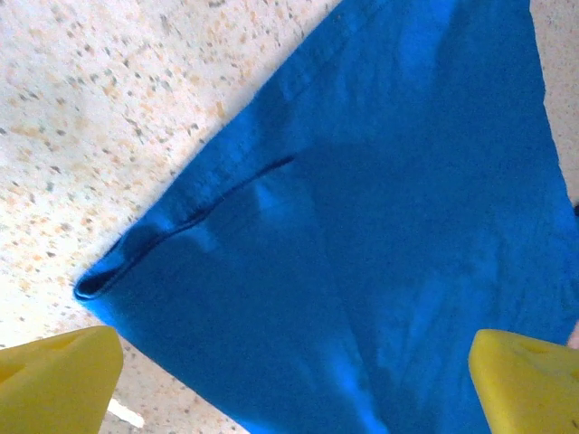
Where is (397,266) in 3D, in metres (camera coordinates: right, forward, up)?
(0.081, 0.264, -0.037)

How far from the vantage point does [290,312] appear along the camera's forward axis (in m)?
0.214

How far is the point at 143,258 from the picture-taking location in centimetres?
15.5

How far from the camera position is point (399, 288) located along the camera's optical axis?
272 mm

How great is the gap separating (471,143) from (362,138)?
124 millimetres

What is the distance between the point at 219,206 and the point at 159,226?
29 millimetres

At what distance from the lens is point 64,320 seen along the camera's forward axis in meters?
0.149

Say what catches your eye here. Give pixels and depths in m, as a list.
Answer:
- blue cloth [380, 226]: 0.244 m

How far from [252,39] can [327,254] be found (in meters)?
0.128

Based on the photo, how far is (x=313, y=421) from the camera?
9.85 inches

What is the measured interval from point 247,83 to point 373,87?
8.3 centimetres

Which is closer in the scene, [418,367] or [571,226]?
[418,367]

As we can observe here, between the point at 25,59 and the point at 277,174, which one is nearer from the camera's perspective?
the point at 25,59

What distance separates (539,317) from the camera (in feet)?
1.505

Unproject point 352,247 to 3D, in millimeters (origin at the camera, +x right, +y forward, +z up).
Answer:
(41, 232, -20)

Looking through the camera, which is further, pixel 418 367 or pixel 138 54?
pixel 418 367

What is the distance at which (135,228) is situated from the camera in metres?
0.153

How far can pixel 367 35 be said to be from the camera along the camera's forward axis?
0.200 metres
